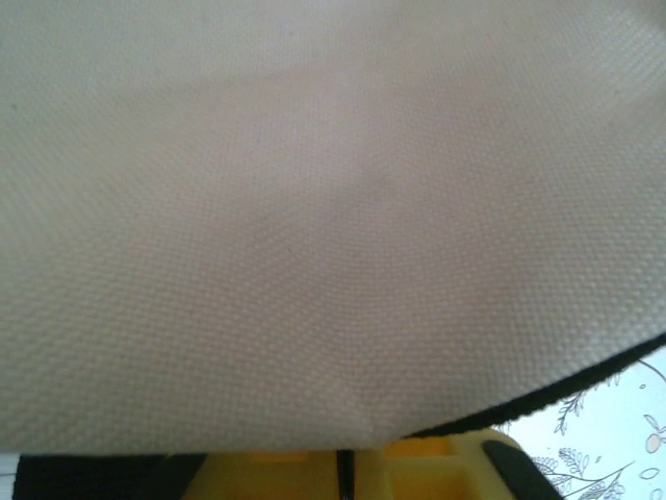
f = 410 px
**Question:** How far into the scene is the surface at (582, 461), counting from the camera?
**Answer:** about 14.8 cm

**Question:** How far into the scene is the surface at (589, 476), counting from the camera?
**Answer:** about 15.0 cm

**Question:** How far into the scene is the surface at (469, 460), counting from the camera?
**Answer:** about 5.9 cm

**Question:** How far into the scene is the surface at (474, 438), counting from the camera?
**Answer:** about 6.4 cm

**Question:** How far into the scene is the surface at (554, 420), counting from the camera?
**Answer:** about 14.2 cm

